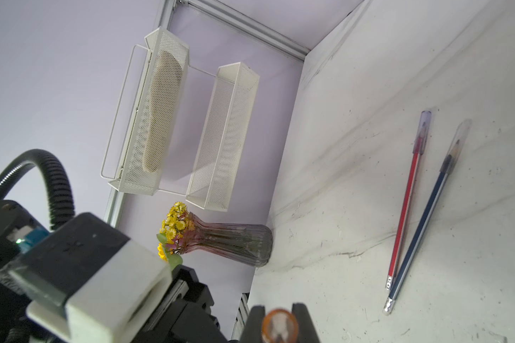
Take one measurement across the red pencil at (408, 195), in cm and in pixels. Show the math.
True span ≈ 19.4 cm
Edge pixels: (387, 289), (427, 111)
Span in pixels = sqrt((427 - 387)^2 + (289 - 111)^2) = 182 px
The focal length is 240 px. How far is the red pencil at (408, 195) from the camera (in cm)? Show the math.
Distance = focal length * true span / span in pixels = 240 * 19.4 / 182 = 25.6 cm
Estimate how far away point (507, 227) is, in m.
0.186
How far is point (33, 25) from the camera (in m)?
0.534
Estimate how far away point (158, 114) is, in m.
0.507
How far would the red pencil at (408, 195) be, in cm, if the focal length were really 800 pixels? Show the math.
Distance = focal length * true span / span in pixels = 800 * 19.4 / 182 = 85.3 cm
